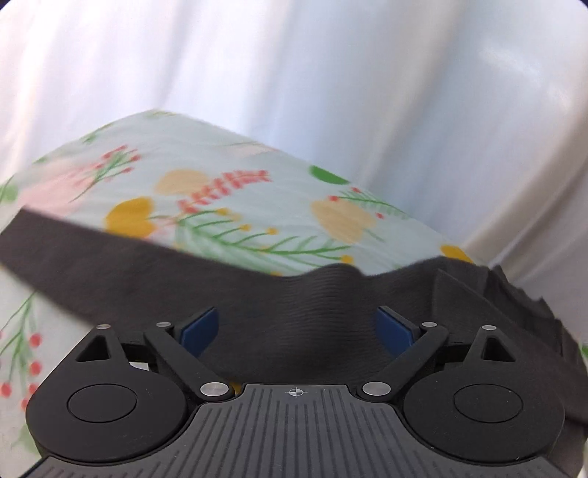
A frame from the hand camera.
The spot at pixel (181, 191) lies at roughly 11 in from the camera.
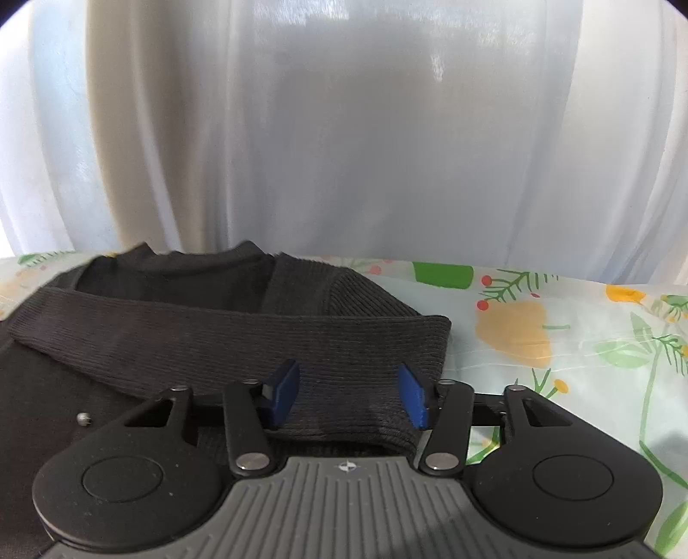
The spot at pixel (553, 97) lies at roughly 9 in from the camera.
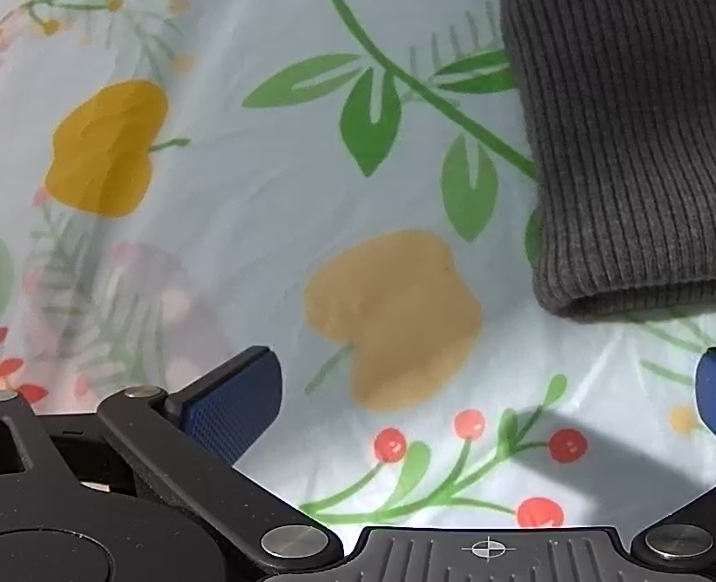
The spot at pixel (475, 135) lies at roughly 10 in from the camera.
